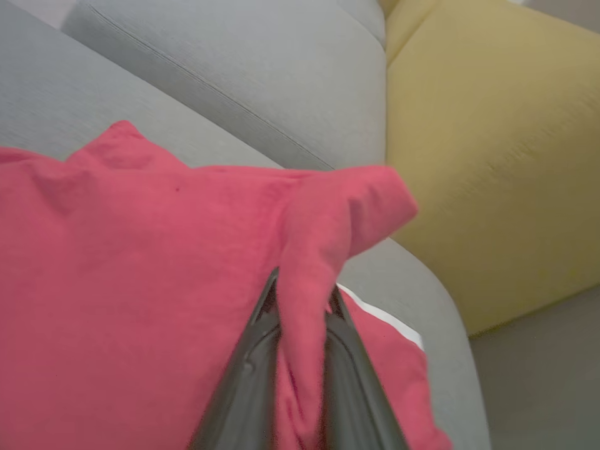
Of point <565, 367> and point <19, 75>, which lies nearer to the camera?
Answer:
point <19, 75>
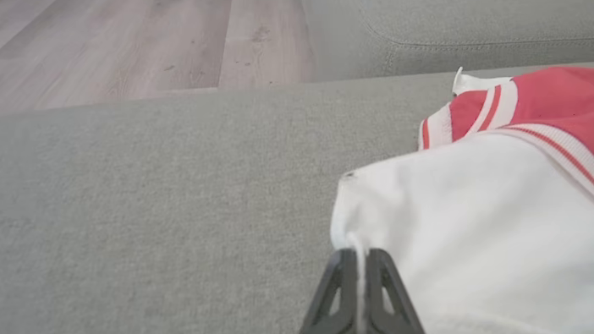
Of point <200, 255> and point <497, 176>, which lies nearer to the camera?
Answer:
point <497, 176>
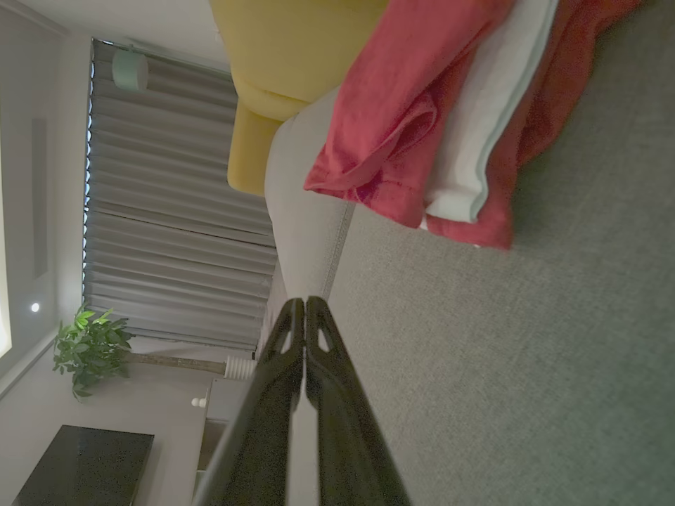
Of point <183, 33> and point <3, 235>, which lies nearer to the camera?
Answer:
point <183, 33>
